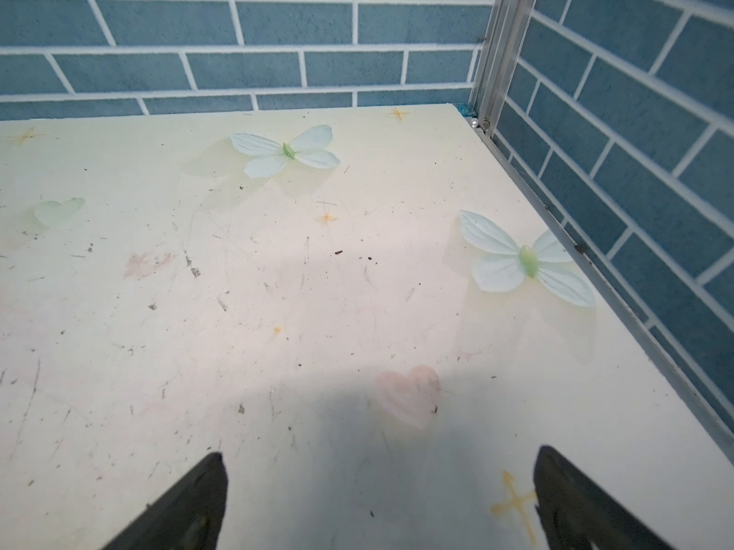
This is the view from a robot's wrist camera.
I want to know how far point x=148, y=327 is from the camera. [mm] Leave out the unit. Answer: 191
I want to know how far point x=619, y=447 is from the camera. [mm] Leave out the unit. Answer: 157
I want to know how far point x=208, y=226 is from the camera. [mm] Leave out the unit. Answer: 249
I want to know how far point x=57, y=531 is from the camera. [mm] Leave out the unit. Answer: 130
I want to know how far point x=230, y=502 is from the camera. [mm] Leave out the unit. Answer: 137
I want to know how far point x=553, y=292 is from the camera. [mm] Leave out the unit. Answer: 220
